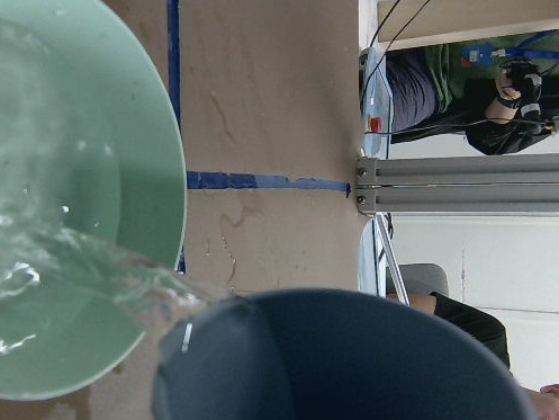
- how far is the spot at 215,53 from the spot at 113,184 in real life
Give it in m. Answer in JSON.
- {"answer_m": 0.146}
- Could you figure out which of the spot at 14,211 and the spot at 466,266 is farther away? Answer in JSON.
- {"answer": "spot at 466,266"}
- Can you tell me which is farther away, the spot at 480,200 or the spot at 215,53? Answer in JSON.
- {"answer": "spot at 480,200"}
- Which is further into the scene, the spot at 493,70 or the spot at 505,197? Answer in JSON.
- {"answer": "spot at 493,70"}
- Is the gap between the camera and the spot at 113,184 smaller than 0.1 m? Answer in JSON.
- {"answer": false}
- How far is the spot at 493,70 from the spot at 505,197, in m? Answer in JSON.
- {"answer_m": 1.091}
